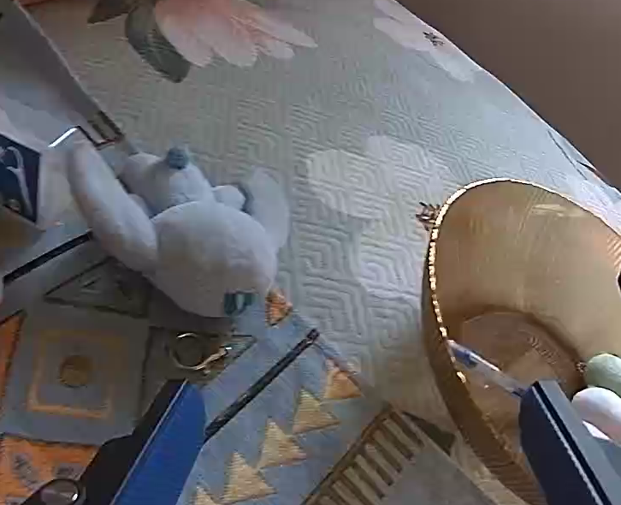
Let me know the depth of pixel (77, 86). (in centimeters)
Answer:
35.1cm or so.
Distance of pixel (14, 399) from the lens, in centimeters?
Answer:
Roughly 21.6cm.
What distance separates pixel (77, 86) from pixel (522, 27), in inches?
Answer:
Looks like 45.2in.
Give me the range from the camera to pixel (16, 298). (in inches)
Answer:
9.8in, roughly.
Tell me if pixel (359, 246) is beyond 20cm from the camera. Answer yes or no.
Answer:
yes
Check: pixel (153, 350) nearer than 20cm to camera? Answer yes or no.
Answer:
no
